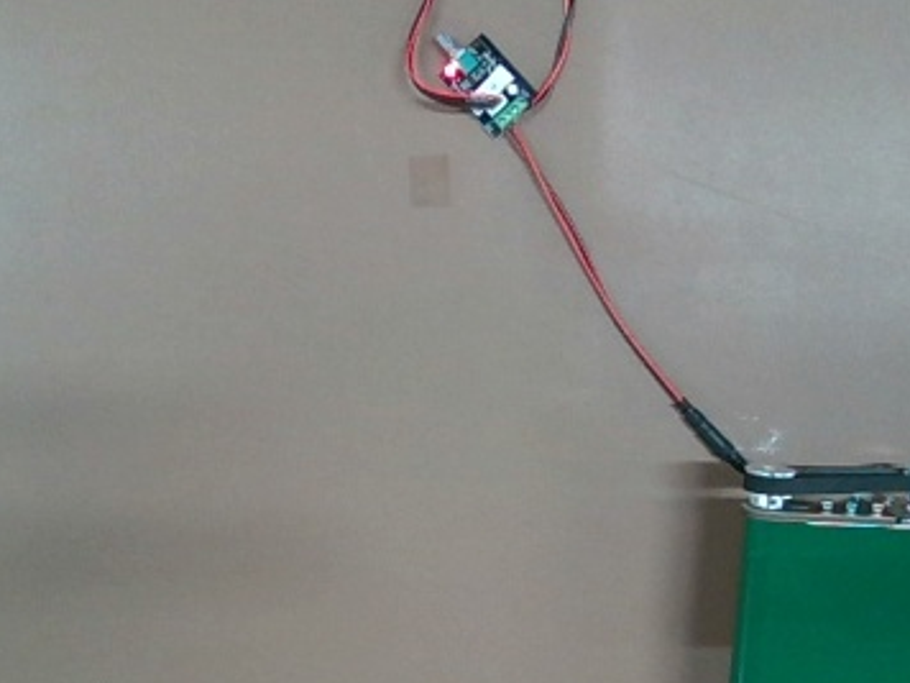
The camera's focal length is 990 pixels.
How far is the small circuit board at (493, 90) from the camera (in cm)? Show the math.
Actual size ≈ 5.6 cm
Endpoints: (453, 43), (518, 119)
Size in the image = √((518 - 453)² + (119 - 43)²) = 100 px
Depth = focal length × actual size / size in the image = 990 × 5.6 / 100 = 55.4 cm
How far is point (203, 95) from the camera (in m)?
0.573
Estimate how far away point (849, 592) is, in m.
0.550
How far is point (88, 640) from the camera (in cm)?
61.5
